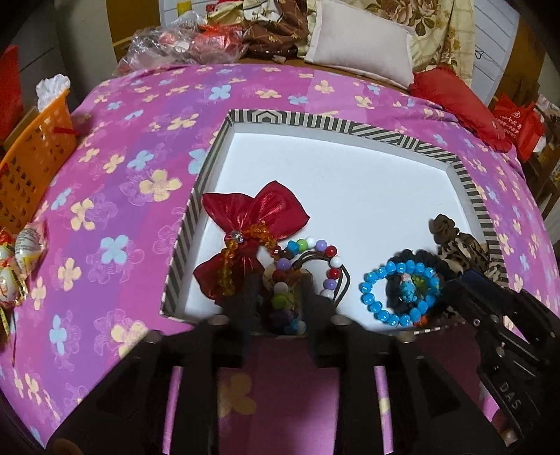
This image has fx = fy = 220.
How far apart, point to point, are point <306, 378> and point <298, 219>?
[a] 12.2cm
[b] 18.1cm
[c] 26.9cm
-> [a] 12.2cm
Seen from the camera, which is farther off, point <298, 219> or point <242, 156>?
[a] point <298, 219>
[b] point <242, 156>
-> [b] point <242, 156>
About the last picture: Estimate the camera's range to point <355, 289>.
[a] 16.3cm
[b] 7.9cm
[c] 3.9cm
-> [a] 16.3cm
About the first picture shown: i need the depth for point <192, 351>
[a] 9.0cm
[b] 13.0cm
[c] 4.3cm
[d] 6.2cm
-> [d] 6.2cm
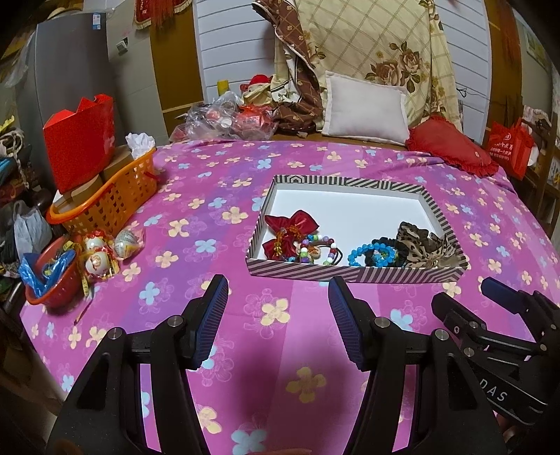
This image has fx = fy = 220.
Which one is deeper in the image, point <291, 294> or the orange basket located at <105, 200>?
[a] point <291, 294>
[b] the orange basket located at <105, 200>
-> [b] the orange basket located at <105, 200>
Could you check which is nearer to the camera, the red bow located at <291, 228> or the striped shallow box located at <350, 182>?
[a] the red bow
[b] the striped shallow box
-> [a] the red bow
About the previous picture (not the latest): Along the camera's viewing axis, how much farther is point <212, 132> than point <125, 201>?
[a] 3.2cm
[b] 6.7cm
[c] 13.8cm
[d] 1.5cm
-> [b] 6.7cm
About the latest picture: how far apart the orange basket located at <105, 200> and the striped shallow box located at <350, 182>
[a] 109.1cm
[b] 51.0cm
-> [b] 51.0cm
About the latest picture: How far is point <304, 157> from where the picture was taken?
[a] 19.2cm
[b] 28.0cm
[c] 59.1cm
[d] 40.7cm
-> [c] 59.1cm
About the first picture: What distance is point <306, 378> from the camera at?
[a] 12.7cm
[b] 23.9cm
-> [a] 12.7cm
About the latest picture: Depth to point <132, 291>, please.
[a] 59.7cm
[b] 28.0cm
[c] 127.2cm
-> [b] 28.0cm
